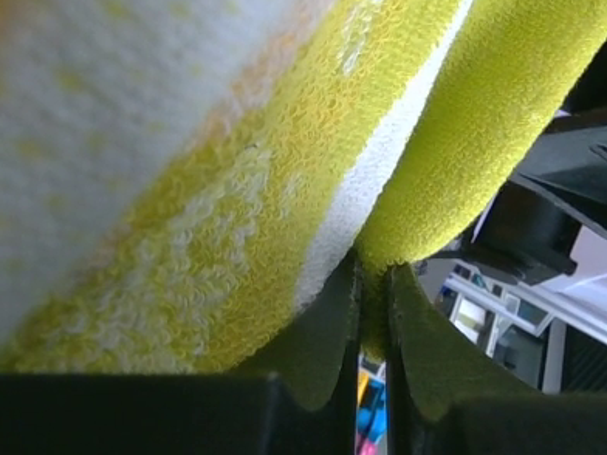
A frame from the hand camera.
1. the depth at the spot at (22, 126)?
7.5 centimeters
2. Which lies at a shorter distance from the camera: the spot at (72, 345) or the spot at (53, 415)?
the spot at (53, 415)
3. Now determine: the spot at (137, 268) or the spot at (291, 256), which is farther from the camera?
the spot at (291, 256)
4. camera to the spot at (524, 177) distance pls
18.9 centimeters
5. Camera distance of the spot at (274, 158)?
11.4 centimeters
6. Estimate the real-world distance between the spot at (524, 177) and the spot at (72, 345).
14.3 centimeters
